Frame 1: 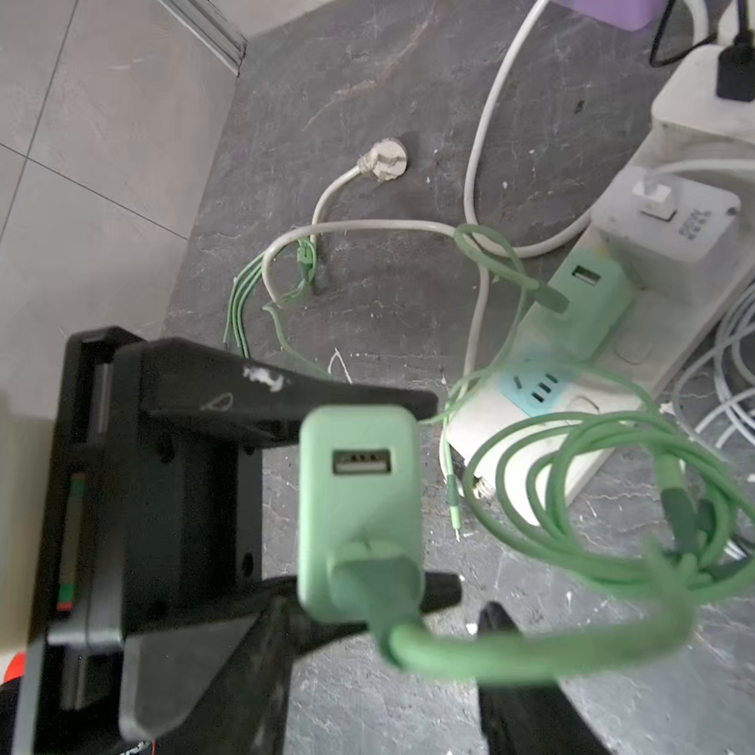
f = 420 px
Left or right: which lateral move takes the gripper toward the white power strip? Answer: right
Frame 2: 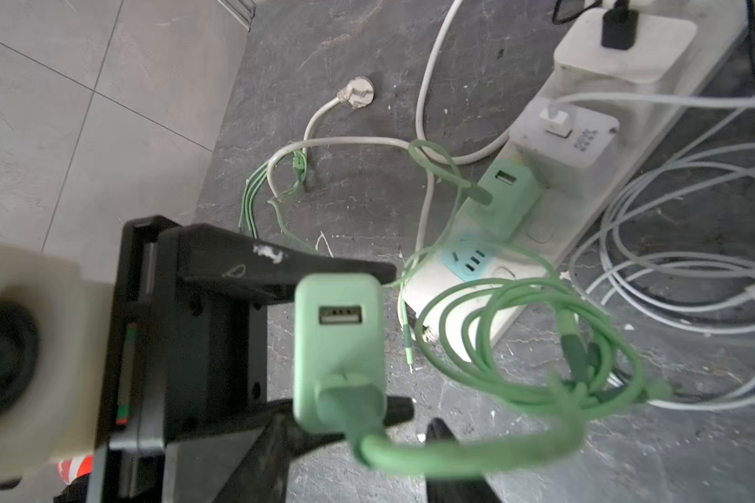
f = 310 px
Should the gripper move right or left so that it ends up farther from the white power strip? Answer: left
